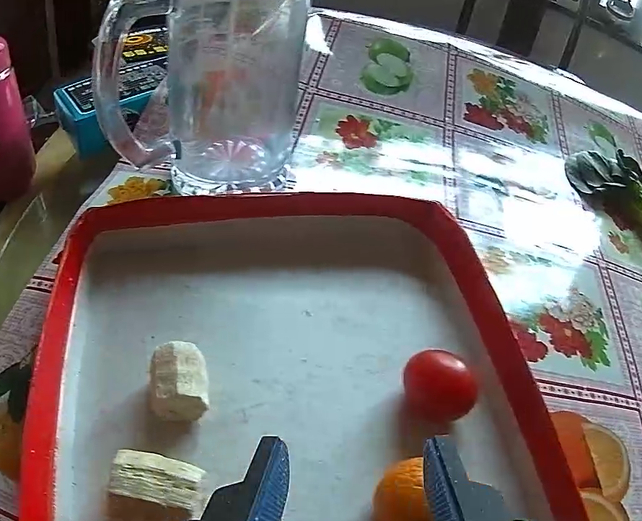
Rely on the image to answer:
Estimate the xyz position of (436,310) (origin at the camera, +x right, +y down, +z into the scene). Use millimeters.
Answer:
(62, 26, 231)

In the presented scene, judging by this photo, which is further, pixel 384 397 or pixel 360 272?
pixel 360 272

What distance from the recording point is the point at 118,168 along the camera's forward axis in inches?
11.65

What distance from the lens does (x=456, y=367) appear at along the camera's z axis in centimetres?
17.7

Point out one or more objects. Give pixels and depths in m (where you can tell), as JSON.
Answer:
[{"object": "red tomato", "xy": [440, 384], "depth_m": 0.170}, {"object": "red-rimmed tray", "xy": [45, 358], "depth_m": 0.153}, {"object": "blue box", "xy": [88, 106]}, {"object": "glass mug", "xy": [225, 70]}]

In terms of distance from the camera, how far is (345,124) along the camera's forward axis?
1.169 ft

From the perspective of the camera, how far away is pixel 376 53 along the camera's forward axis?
0.41 metres

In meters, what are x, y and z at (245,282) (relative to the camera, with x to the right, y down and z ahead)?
(-0.039, 0.011, 0.228)

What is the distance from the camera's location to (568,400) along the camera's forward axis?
0.666 feet

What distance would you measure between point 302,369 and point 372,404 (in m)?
0.04

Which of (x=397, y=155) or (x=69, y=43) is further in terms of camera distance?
(x=69, y=43)

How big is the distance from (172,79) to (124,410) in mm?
176

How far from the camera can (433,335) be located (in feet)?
0.72

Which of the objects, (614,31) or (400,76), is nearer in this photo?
(400,76)

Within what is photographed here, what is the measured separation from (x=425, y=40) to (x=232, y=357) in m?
0.40

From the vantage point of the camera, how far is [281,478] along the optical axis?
10.2 centimetres

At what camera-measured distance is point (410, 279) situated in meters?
0.24

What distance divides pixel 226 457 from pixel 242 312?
7.3cm
